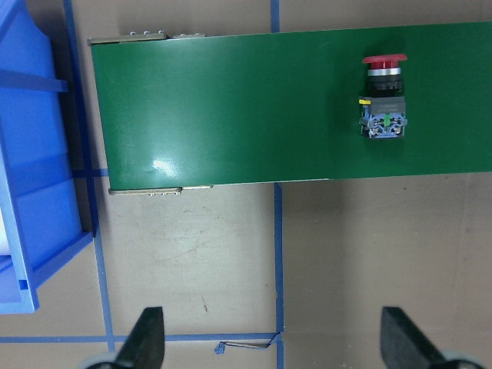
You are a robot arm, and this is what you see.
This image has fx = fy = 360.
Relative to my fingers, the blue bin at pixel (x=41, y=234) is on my left.
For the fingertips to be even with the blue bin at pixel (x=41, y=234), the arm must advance 214 millimeters.
